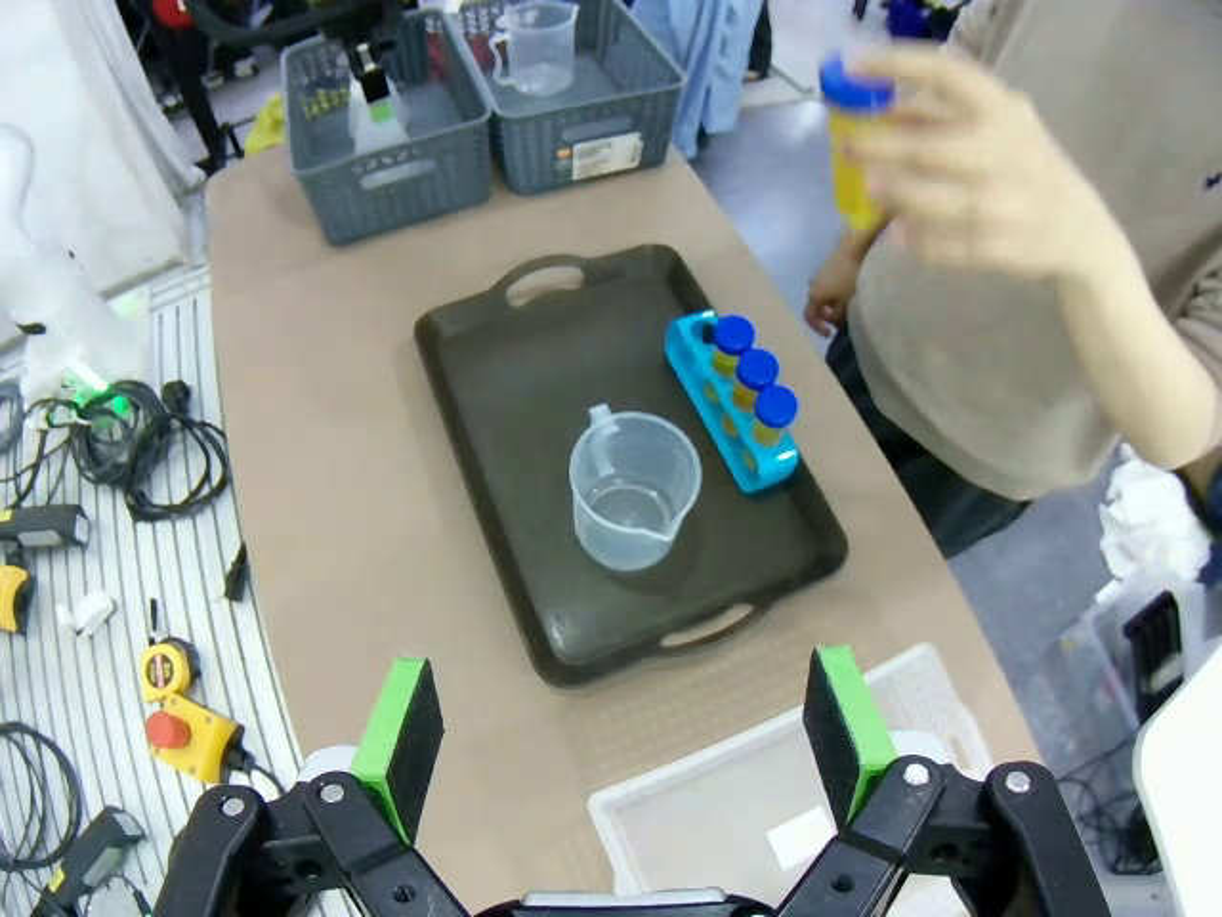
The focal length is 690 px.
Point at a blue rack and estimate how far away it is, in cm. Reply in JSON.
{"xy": [757, 467], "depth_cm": 57.8}
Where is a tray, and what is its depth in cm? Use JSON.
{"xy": [520, 373], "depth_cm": 66.4}
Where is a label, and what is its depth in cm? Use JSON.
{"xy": [613, 153], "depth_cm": 75.8}
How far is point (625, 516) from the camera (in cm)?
60.2
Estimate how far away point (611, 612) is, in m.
0.569
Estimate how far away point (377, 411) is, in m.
0.647
